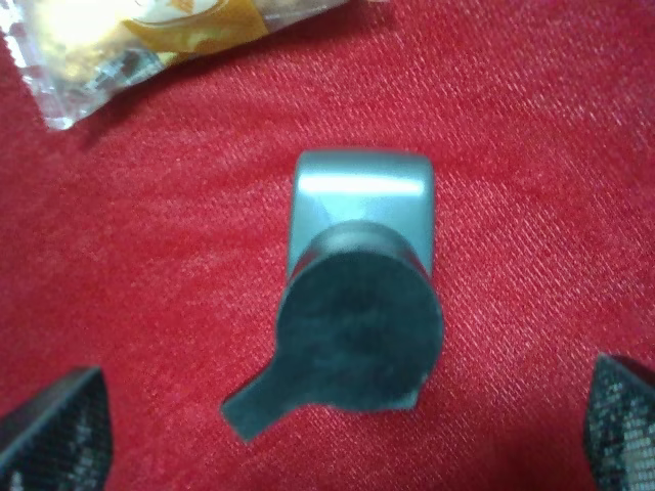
(1) Work out how far the spot at pixel 553,293 is from the camera's viewpoint.
Solution: approx. 9.7 inches
(2) Find the depth of the spot at pixel 179,107.
Solution: approx. 9.5 inches
(3) How far does the camera sit from the spot at pixel 226,300?
Solution: approx. 10.1 inches
(4) Please estimate how far the spot at pixel 521,269 lies from the spot at pixel 553,293.
Solution: approx. 0.6 inches
(5) In this picture, how far from the camera is the spot at pixel 521,269?
Solution: approx. 9.6 inches
(6) Find the depth of the spot at pixel 525,132.
Solution: approx. 9.2 inches
(7) How far off is the spot at pixel 470,166 from whoever took this picture?
Solution: approx. 9.4 inches
